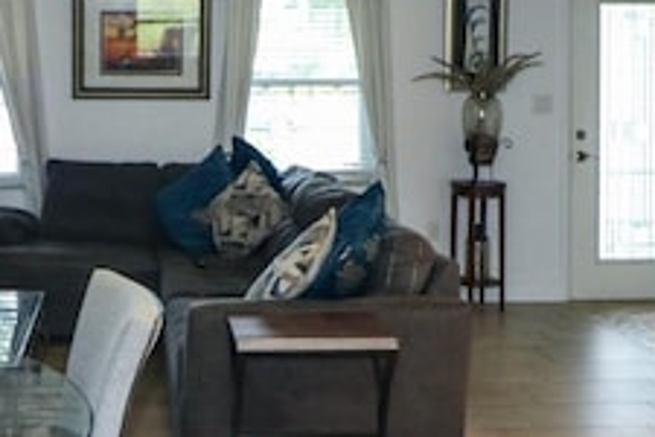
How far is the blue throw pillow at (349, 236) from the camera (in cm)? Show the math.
Opposite edges: (372, 182), (338, 298)
Actual size ≈ 40.8 cm
Apparent size = sqrt((372 - 338)^2 + (298 - 182)^2) = 121 px
Focal length ≈ 1460 px
Depth = focal length * actual size / apparent size = 1460 * 40.8 / 121 = 492.3 cm
